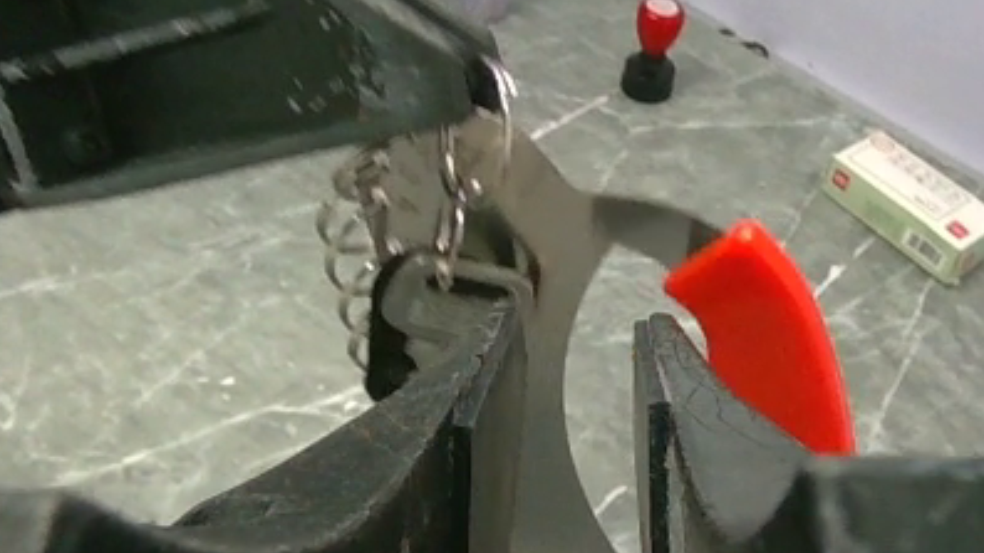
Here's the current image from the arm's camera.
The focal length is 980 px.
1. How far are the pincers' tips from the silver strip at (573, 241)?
roughly 20 mm
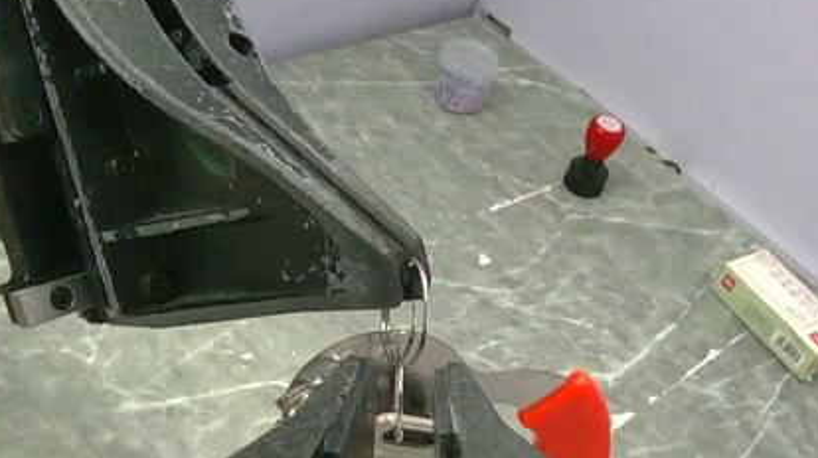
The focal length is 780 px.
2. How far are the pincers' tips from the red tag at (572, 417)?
roughly 58 mm
